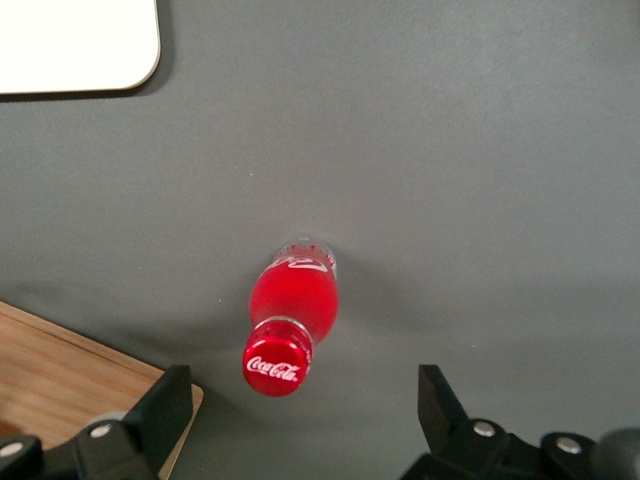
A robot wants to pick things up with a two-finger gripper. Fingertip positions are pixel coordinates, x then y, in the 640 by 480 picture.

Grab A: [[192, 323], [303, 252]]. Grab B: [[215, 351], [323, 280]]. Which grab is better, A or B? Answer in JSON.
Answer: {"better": "B", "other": "slips"}

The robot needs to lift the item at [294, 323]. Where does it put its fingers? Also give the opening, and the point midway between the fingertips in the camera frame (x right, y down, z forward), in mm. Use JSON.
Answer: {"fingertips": [[230, 325], [333, 349]], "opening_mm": 52, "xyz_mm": [-21, 48, 191]}

